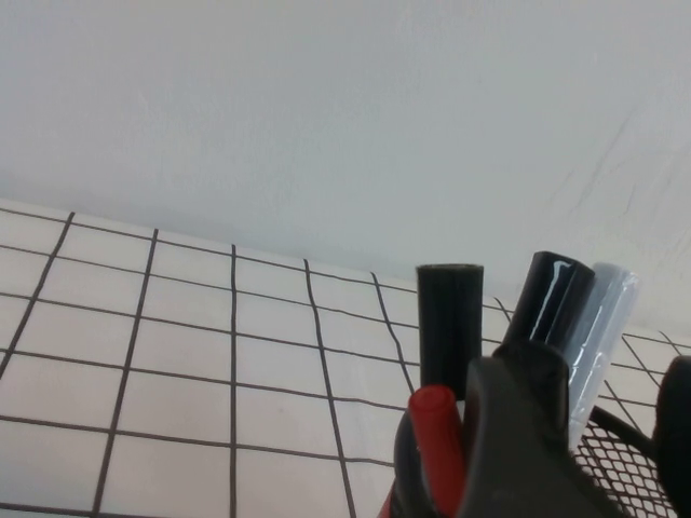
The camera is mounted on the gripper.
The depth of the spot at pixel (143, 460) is 26 cm.
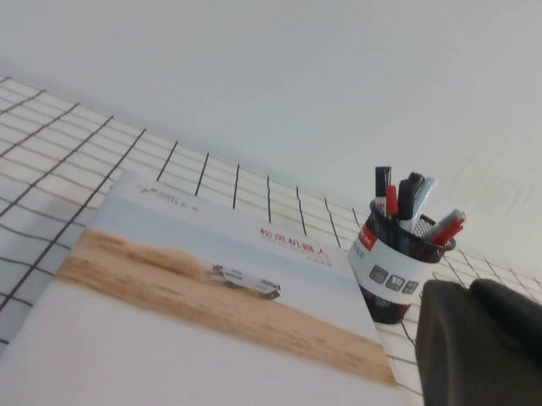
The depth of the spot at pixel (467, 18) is 69 cm.
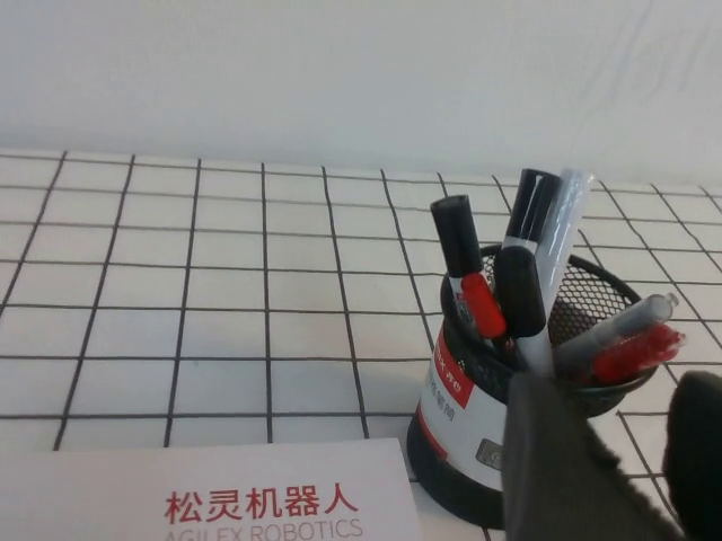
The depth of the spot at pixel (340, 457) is 26 cm.
